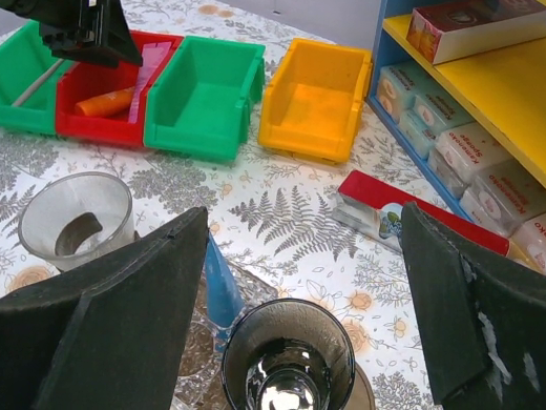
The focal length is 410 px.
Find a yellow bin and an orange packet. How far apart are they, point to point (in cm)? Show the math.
Yellow bin: pixel (315, 94), depth ~ 64.6 cm
Orange packet: pixel (103, 105), depth ~ 55.8 cm
Difference in the image plane ~ 29.1 cm
Depth difference = 64.6 - 55.8 = 8.8 cm
Distance = sqrt(difference in the image plane**2 + depth difference**2) = sqrt(29.1**2 + 8.8**2) = 30.4 cm
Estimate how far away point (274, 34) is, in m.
0.77
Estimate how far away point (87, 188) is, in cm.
35.2
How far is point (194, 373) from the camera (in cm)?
27.5
